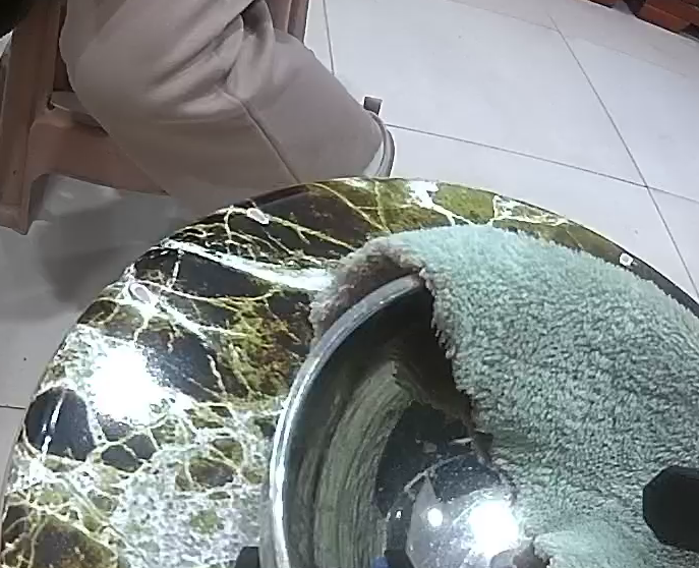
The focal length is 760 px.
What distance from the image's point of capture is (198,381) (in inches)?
8.75

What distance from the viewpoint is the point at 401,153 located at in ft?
4.09

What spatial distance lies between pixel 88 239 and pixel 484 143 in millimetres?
730

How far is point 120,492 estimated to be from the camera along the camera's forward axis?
192 millimetres

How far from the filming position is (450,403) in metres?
0.18

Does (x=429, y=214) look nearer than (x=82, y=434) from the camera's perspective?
No

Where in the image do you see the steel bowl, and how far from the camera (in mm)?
(357, 448), 166 mm

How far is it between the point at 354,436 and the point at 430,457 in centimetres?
2.3

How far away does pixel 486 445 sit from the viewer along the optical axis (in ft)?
0.59

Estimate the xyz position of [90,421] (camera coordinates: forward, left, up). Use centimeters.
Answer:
(20.3, 7.3, -3.7)

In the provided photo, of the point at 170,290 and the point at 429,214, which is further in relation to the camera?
the point at 429,214

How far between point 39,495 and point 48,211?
83.4 cm

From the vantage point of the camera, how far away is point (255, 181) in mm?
697

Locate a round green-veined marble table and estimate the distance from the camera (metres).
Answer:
[143, 428], 0.206 metres

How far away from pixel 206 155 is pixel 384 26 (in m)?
1.04

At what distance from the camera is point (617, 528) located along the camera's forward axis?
171 millimetres

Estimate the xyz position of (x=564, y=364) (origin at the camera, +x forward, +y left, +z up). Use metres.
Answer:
(0.171, -0.050, -0.018)

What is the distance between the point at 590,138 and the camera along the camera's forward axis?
1472mm

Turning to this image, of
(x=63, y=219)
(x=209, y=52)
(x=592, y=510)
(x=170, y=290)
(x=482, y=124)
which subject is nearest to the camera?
(x=592, y=510)
